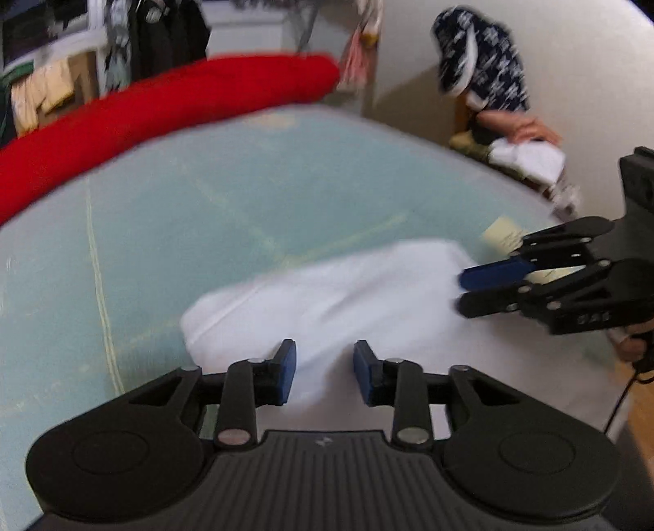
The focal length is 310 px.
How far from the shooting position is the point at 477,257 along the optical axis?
0.29 metres

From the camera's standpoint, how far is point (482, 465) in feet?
0.16

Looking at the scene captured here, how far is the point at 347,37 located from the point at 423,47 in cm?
76.0

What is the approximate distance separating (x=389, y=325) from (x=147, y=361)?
0.548ft

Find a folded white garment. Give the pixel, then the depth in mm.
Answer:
(348, 294), 198 mm

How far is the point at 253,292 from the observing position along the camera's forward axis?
0.614 ft

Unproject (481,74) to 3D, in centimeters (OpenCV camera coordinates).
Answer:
(59.9, -76.5, 86.9)

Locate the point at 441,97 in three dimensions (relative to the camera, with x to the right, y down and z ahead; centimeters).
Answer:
(65.1, -98.6, 141.5)

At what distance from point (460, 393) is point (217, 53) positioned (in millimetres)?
2860

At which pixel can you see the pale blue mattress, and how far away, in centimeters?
(204, 229), 30.3 centimeters

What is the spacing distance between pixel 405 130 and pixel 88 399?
6.600 feet

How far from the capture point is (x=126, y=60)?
114.3 centimetres

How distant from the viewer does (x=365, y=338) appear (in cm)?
17.6

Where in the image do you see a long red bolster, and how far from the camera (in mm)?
(135, 123), 474 mm

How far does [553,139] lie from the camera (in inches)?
32.08

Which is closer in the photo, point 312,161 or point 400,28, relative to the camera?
point 312,161

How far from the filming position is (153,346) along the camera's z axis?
0.19 metres

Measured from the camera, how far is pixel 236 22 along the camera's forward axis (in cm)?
187.4

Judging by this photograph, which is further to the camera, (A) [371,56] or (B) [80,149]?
(A) [371,56]

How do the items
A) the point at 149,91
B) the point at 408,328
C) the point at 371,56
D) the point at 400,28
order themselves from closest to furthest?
the point at 408,328 → the point at 149,91 → the point at 400,28 → the point at 371,56
